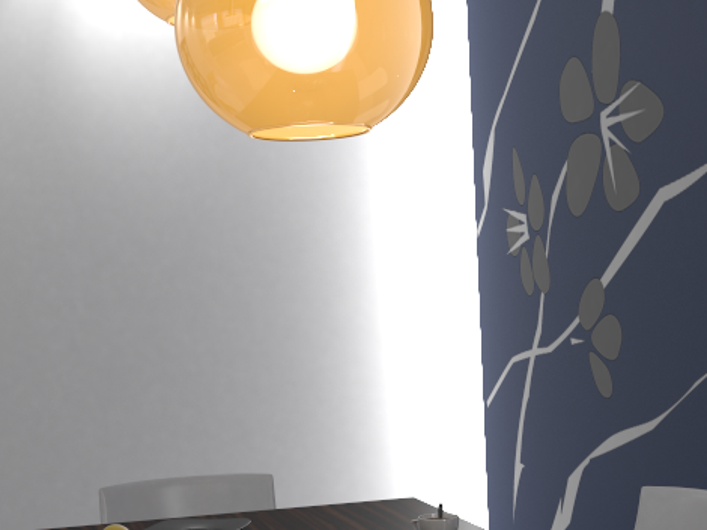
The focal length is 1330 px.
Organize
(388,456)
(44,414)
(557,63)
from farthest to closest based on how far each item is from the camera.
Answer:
(388,456), (44,414), (557,63)

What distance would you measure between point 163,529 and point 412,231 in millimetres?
3133

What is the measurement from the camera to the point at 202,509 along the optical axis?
12.6 feet

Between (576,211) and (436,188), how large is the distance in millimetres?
1365

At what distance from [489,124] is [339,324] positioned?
1091 mm

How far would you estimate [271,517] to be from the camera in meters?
3.17

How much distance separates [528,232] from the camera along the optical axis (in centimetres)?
513

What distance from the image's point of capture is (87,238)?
221 inches

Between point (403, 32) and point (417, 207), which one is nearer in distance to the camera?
point (403, 32)

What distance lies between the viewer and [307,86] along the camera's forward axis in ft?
5.73

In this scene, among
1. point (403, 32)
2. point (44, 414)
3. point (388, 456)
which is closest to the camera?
point (403, 32)

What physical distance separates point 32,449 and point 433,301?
6.09 ft

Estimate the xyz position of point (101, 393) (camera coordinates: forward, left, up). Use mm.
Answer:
(5590, 1060, -541)

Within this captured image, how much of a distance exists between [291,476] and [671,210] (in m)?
2.39

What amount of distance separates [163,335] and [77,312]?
0.37m

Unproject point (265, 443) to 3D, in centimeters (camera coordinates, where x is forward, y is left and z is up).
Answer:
(576, 38, -77)

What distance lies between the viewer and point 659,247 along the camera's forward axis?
4109mm

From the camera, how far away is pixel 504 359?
5.42 meters

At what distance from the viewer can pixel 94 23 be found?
5649 mm

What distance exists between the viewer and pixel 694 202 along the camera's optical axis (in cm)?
390

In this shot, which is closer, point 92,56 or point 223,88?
point 223,88

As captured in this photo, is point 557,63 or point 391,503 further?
point 557,63

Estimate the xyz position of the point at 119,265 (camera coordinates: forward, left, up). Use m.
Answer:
(5.63, 0.98, -0.01)
